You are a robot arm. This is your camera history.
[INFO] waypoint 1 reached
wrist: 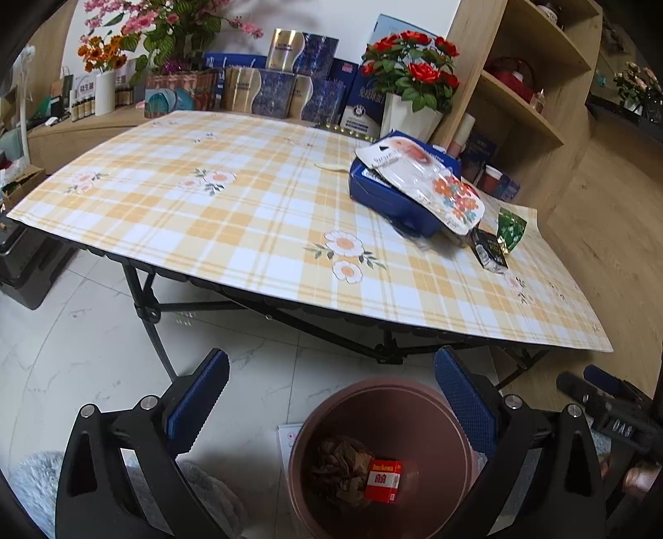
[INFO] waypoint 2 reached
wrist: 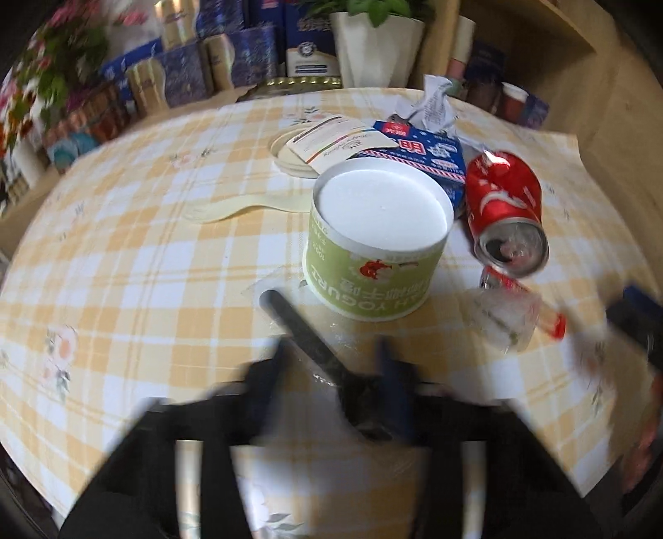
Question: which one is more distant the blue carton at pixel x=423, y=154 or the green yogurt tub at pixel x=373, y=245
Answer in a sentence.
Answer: Comparing the green yogurt tub at pixel x=373, y=245 and the blue carton at pixel x=423, y=154, the more distant object is the blue carton.

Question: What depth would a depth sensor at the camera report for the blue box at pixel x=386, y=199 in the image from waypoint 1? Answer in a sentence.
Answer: The estimated depth of the blue box at pixel x=386, y=199 in the image from waypoint 1 from the camera is 28.2 cm.

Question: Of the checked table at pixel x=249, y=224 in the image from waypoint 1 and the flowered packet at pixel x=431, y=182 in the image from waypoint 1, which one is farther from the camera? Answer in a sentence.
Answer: When the flowered packet at pixel x=431, y=182 in the image from waypoint 1 and the checked table at pixel x=249, y=224 in the image from waypoint 1 are compared by camera distance, the farther is the flowered packet.

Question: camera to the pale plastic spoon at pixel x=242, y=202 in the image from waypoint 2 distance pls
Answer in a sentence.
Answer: Looking through the camera, the pale plastic spoon at pixel x=242, y=202 in the image from waypoint 2 is about 18.8 cm away.

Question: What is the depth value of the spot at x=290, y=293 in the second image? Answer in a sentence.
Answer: In camera coordinates, the spot at x=290, y=293 in the second image has a depth of 14.8 cm.

